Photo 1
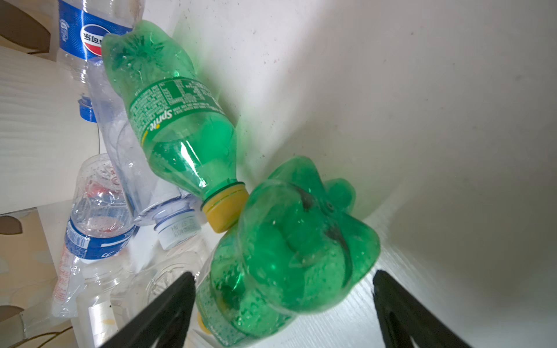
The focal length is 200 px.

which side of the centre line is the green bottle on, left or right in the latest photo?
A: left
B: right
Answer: A: left
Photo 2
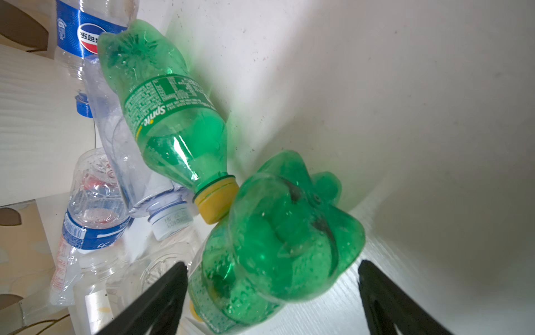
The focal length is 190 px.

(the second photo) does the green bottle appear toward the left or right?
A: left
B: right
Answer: A: left
